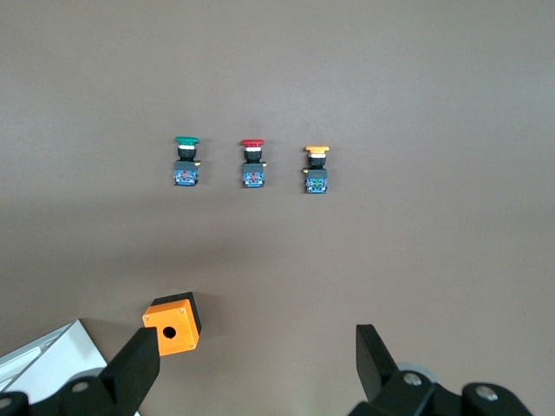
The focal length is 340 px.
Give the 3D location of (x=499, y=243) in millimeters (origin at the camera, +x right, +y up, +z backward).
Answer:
(409, -64, -617)

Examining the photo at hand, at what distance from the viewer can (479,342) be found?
0.653 meters

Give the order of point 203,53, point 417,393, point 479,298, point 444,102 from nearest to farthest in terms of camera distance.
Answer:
point 417,393, point 203,53, point 444,102, point 479,298

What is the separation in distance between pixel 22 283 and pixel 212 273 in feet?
1.095

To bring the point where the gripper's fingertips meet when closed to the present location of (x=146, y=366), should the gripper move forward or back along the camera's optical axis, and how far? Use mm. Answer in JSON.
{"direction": "back", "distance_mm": 26}

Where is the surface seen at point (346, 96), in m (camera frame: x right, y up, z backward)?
(0.111, 0.187, -0.556)

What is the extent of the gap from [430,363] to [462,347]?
7.0 cm

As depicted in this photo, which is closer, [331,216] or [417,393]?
[417,393]

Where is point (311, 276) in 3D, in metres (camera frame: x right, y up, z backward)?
(0.058, -0.123, -0.610)

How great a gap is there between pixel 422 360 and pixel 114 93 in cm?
74.1

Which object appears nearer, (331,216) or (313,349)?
(331,216)

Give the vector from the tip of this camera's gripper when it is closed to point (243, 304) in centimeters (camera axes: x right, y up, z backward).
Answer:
(-5.6, -11.5, -45.0)

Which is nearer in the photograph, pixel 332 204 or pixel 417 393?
pixel 417 393

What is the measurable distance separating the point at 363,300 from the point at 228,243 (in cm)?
27.1

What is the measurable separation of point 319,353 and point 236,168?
382 mm

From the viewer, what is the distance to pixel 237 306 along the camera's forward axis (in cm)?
61.4

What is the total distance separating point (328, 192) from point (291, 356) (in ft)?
1.052

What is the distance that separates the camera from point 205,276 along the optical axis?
600 millimetres

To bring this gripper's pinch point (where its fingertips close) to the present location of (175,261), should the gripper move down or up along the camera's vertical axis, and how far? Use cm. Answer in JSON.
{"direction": "down", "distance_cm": 3.2}

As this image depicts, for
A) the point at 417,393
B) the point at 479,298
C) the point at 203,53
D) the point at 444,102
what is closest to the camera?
the point at 417,393

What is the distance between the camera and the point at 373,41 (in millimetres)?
541

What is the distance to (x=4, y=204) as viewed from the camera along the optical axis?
55.9cm

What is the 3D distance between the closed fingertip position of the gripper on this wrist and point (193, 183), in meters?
0.413

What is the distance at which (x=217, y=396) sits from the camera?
2.124ft

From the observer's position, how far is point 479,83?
56.3 cm

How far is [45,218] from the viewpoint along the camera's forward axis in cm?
56.7

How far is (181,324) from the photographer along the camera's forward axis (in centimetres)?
54.9
